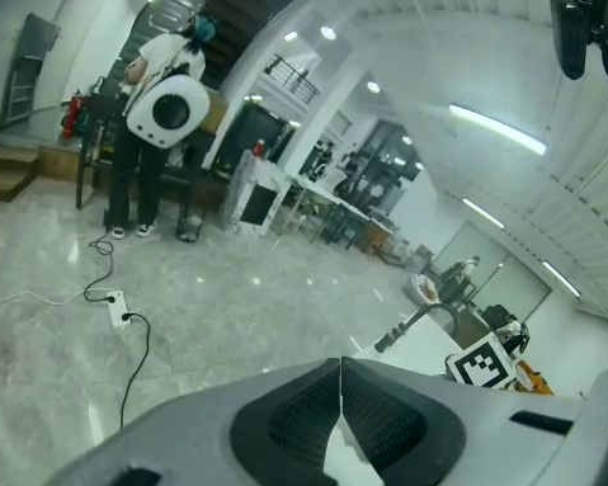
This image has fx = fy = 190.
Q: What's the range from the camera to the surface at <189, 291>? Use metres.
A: 1.16 m
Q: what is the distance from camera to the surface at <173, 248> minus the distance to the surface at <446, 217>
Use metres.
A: -3.14 m
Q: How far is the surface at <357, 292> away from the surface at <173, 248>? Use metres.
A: 2.05 m
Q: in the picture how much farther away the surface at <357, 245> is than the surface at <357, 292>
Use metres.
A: 2.01 m
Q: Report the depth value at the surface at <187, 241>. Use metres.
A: 1.55 m
